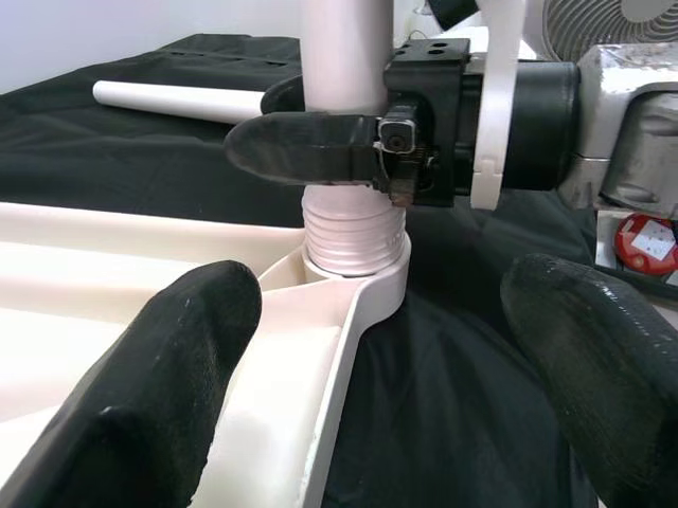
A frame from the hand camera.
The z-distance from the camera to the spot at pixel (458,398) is 16.6 centimeters.
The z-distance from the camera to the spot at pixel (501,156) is 13.7 centimeters.
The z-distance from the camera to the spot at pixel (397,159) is 14.4 centimeters.
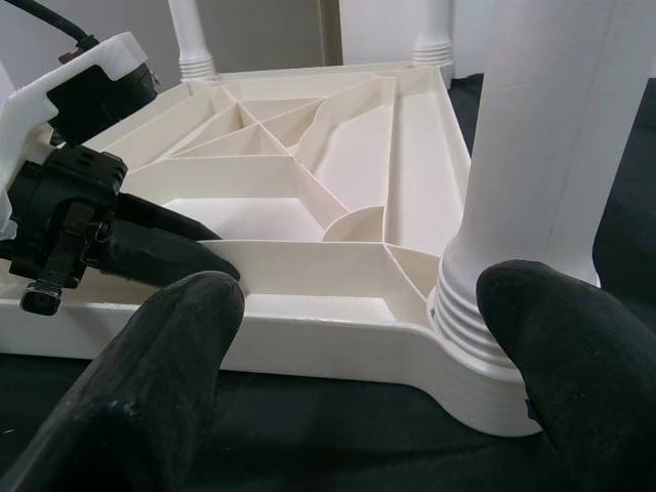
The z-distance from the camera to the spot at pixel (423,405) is 15.9 centimeters.
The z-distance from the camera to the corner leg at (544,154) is 10.0 centimeters.
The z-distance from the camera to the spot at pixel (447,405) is 15.0 centimeters.
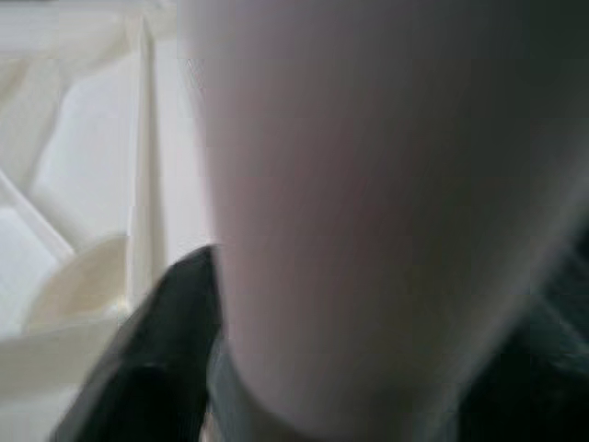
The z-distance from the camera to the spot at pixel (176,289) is 7.0 centimeters.
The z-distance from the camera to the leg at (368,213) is 4.7 centimeters.
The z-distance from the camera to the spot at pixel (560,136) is 4.9 centimeters.
